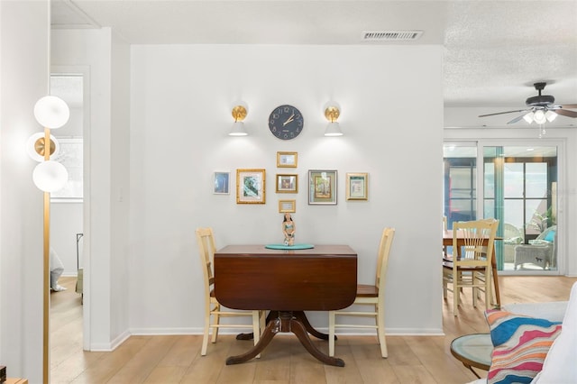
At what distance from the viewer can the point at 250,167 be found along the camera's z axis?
3756 mm

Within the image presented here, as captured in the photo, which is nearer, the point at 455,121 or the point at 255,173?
the point at 255,173

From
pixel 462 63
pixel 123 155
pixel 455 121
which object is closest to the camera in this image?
pixel 123 155

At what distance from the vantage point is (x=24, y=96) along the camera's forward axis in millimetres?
2332

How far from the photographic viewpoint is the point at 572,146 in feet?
21.6

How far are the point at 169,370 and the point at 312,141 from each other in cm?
190

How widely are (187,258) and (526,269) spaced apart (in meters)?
4.95

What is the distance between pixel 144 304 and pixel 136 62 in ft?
6.07

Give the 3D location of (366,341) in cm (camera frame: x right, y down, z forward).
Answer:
(57, 110, 358)

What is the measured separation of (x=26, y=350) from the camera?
2.35m

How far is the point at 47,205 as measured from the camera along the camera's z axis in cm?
229

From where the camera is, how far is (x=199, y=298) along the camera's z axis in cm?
372

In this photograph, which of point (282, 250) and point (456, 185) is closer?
point (282, 250)

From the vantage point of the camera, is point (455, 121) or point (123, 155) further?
point (455, 121)

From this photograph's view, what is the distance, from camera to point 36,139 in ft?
7.27

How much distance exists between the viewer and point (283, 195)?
3.75 metres

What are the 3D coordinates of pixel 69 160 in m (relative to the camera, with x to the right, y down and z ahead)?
(-2.88, -0.41, 6.43)

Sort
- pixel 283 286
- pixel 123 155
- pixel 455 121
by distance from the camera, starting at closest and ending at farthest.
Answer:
pixel 283 286 < pixel 123 155 < pixel 455 121

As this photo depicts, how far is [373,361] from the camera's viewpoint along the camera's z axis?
314cm

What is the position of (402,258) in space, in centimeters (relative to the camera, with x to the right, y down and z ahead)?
(87, 51, 373)

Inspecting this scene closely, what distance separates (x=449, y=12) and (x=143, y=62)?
2.23 metres

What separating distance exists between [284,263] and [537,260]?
16.2 ft

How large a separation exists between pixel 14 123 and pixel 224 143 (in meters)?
1.70
